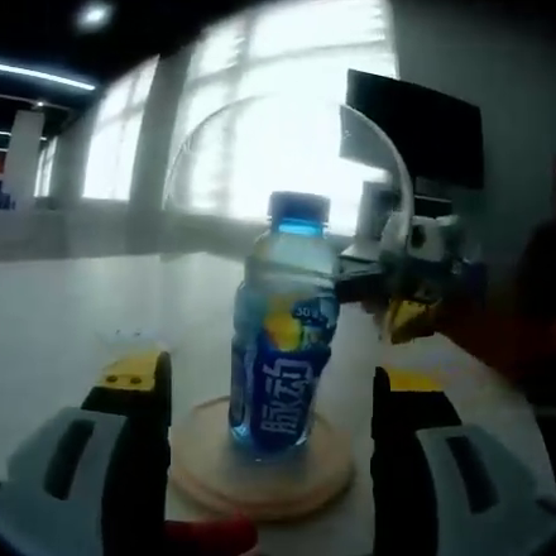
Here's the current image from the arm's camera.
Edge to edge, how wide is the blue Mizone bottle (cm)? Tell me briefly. roughly 6.2cm
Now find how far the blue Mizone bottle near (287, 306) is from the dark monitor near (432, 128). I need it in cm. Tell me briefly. approx 102.9cm
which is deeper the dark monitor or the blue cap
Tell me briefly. The dark monitor lies farther out.
